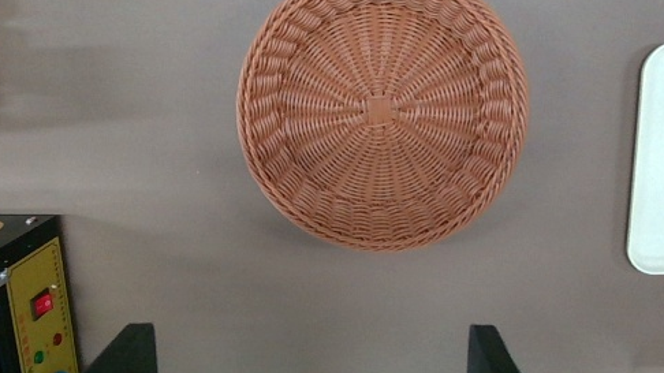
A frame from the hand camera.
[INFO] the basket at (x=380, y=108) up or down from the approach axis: up
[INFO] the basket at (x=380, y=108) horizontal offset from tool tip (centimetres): 4.1 to the right
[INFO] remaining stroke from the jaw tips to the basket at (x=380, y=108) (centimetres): 42.0
